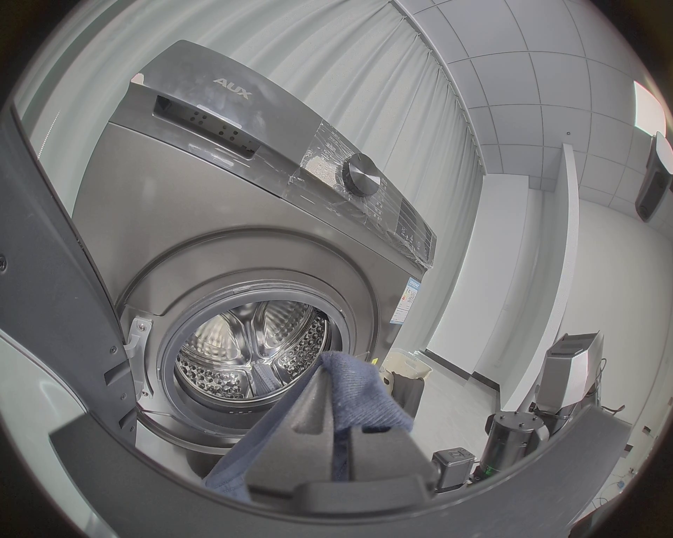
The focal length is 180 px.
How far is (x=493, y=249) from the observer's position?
1.939m

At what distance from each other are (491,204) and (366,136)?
241.3cm

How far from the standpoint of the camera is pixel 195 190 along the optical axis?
5.42 inches

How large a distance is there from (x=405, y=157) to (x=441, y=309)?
6.170 ft

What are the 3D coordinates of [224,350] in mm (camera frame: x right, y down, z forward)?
(-346, 252, 478)

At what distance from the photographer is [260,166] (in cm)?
16.3

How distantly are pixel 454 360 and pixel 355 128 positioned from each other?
2.624 meters

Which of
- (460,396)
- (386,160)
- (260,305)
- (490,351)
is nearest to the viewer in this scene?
(260,305)

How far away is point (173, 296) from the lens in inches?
6.14

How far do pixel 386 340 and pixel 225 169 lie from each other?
42.7 centimetres

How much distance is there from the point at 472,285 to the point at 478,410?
1.510m

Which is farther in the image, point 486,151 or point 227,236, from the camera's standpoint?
point 486,151

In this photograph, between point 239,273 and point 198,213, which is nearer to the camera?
point 198,213

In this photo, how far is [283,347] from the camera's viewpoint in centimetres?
59.6

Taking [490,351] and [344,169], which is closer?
[344,169]

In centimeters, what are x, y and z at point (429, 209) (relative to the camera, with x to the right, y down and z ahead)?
(76.0, -48.2, 134.6)

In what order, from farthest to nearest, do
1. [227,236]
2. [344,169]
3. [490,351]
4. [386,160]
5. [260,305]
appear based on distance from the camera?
[490,351]
[386,160]
[260,305]
[344,169]
[227,236]

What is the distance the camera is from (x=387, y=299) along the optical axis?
0.351 metres

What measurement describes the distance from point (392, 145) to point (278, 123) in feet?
3.515

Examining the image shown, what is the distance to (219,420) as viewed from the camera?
0.771ft

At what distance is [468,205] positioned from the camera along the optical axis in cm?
189.4

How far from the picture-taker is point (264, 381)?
0.451m

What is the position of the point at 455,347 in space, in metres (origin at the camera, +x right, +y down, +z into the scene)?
(1.519, 1.011, 1.958)
